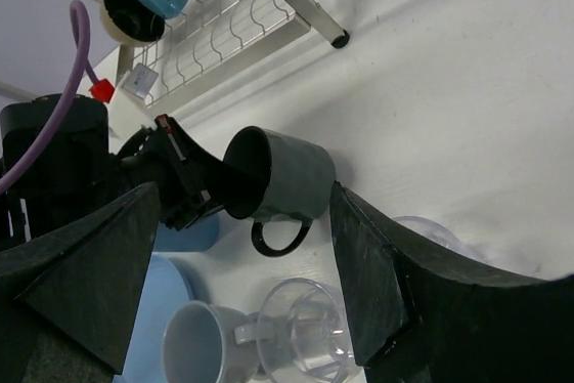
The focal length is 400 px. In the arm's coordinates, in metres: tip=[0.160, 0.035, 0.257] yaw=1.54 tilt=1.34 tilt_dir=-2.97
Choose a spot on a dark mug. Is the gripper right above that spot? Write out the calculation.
Dark mug: at (293, 170)
Going straight down, the gripper lands at: (459, 258)
Offset right in the picture ≈ -0.108 m
Offset up in the picture ≈ 0.081 m
Picture right, in the arm's axes = (cos(yaw), sin(yaw)) = (cos(1.54), sin(1.54)) = (0.031, 1.000)
Picture up, in the arm's axes = (-sin(yaw), cos(yaw)) = (-1.000, 0.031)
Move = offset right × picture right + offset up × picture up = -0.108 × (0.031, 1.000) + 0.081 × (-1.000, 0.031) = (-0.084, -0.105) m
New position = tip + move = (0.160, 0.035) + (-0.084, -0.105) = (0.076, -0.070) m
Distance to move = √((-0.084)² + (-0.105)²) = 0.134 m
Lined up (within 0.02 m)? 0.134 ≥ 0.02, so no
